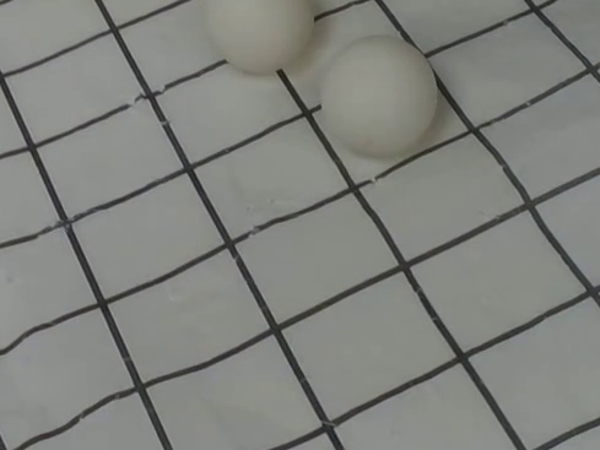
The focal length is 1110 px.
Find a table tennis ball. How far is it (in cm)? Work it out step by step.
Position in the image: (378, 83)
Edge pixels: (380, 37), (380, 157)
Size in the image = 157 - 37 = 120 px
Physical size ≈ 4.0 cm
Depth = focal length · physical size / size in the image = 1110 · 4.0 / 120 = 37.0 cm
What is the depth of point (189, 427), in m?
0.353
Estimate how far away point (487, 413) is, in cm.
34.4
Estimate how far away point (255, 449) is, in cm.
34.7
